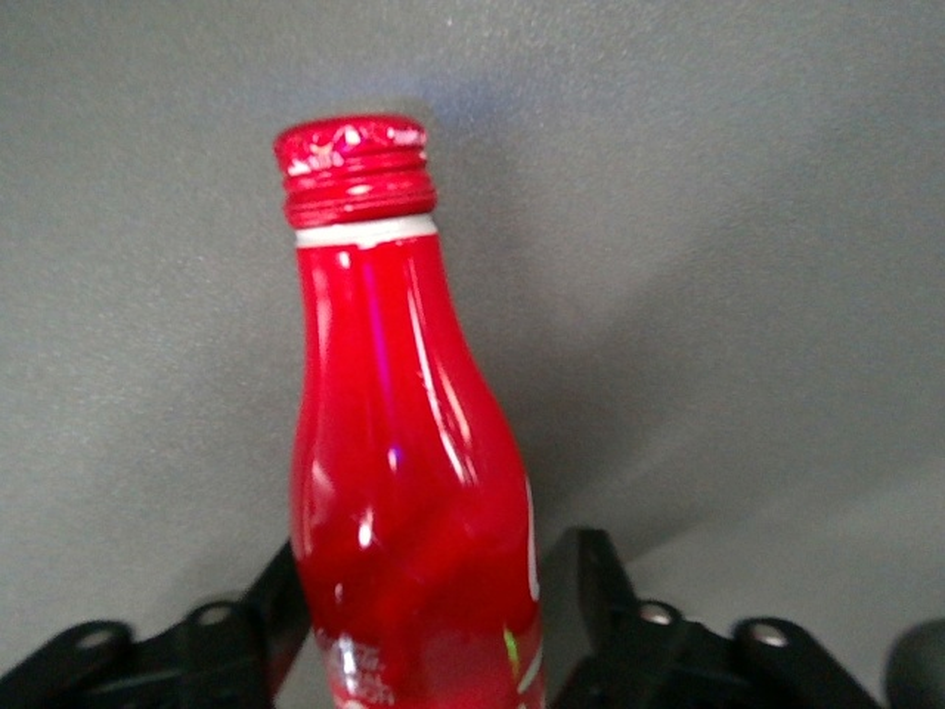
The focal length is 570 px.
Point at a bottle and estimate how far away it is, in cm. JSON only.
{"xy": [411, 495], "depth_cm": 11.7}
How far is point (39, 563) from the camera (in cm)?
16.1
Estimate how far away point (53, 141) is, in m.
0.14
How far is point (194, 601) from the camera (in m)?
0.17
